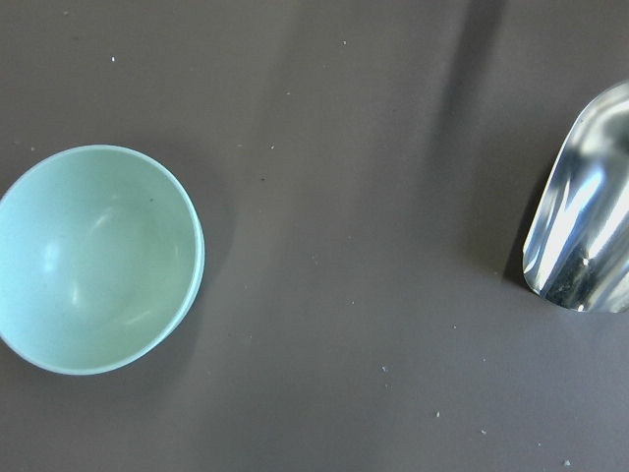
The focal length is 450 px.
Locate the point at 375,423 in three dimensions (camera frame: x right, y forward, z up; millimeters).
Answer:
(38, 288, -120)

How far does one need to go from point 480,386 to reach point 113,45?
360mm

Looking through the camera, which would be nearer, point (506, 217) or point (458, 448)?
point (458, 448)

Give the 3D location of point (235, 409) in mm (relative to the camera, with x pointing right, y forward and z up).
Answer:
(-53, 297, -114)

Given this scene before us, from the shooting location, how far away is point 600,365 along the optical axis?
0.28 metres

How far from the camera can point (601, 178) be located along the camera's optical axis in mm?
279

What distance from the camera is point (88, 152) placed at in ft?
0.91

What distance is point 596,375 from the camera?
0.926 feet

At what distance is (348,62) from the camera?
0.33 meters

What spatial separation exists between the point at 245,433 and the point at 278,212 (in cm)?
14.7

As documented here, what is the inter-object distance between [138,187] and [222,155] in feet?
0.20

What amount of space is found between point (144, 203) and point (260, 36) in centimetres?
15.0

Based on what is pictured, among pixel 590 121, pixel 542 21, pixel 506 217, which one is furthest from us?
pixel 542 21

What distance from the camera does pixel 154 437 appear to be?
11.75 inches

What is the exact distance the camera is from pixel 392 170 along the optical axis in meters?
0.32

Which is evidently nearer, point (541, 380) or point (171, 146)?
point (541, 380)

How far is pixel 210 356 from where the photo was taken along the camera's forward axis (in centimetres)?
30.4

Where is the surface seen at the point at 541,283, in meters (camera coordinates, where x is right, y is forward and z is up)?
(0.141, 0.285, -0.031)

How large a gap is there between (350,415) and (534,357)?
122 mm

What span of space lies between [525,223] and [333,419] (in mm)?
179

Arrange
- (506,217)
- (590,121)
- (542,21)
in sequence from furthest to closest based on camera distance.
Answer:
(542,21) → (506,217) → (590,121)

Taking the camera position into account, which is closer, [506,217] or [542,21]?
[506,217]

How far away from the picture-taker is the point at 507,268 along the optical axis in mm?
297
